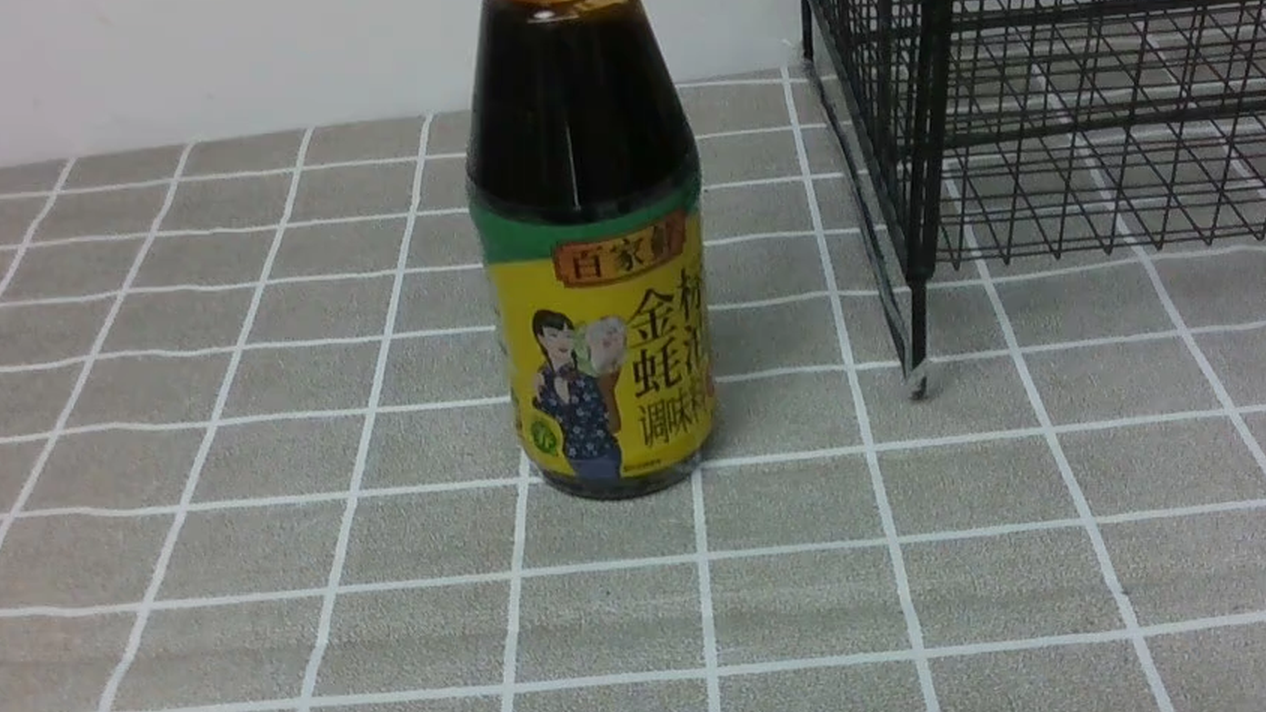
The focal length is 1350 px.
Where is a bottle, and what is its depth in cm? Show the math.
Location: (593, 288)
Edges: (482, 249), (701, 235)
Size in pixels = sqrt((701 - 482)**2 + (249 - 235)**2) = 219 px
True size ~ 5.3 cm
Depth = focal length * true size / size in pixels = 1350 * 5.3 / 219 = 32.7 cm
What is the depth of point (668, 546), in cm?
35.2
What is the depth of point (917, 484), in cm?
36.3
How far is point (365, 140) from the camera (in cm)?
54.5
